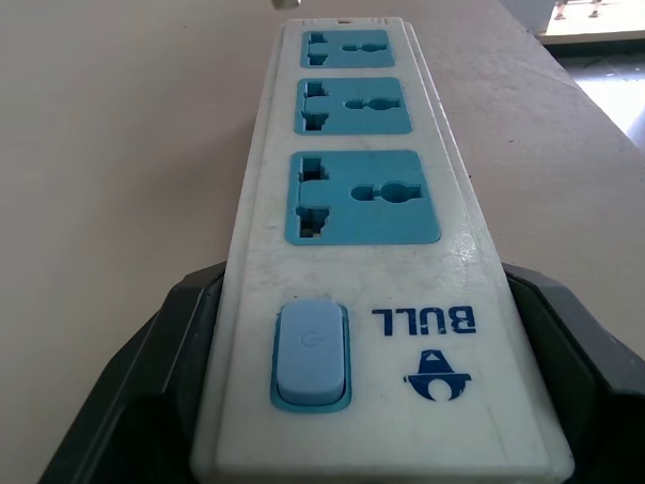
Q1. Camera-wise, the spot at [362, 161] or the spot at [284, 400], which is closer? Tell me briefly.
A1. It's the spot at [284, 400].

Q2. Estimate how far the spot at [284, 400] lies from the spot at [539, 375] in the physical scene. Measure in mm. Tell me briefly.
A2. My estimate is 42mm.

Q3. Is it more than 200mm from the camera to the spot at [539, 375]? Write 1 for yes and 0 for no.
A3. 0

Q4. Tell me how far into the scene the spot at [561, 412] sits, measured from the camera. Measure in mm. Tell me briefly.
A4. Roughly 66mm from the viewpoint.

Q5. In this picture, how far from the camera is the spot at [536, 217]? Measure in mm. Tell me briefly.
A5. Maybe 142mm.

